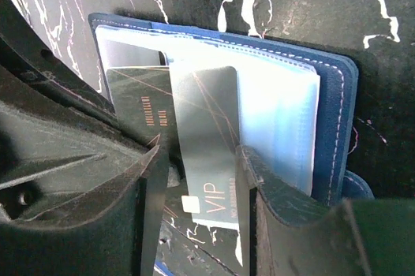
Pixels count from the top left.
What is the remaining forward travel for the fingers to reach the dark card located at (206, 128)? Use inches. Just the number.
0.4

